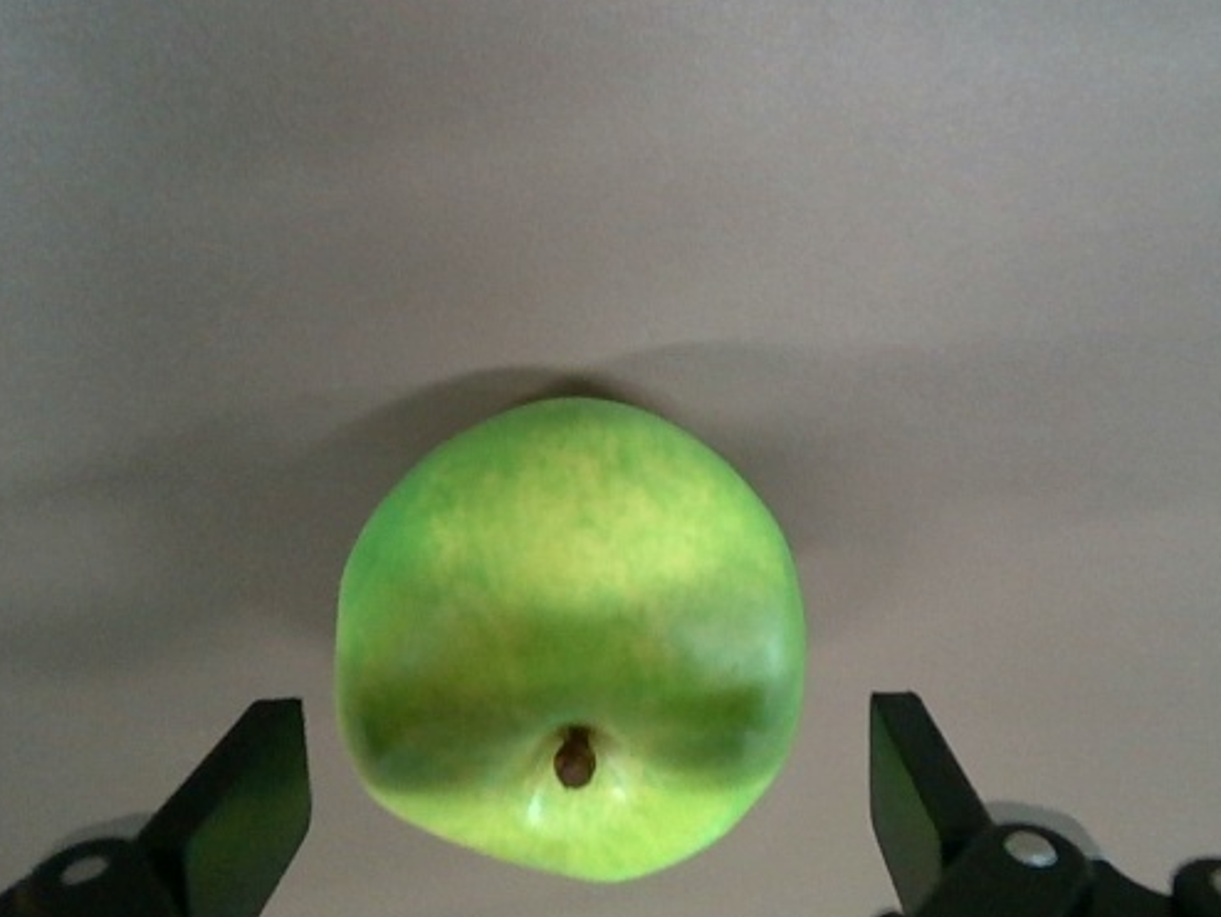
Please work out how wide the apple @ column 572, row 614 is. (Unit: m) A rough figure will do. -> about 0.08 m
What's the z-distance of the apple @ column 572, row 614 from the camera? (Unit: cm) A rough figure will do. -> about 14 cm
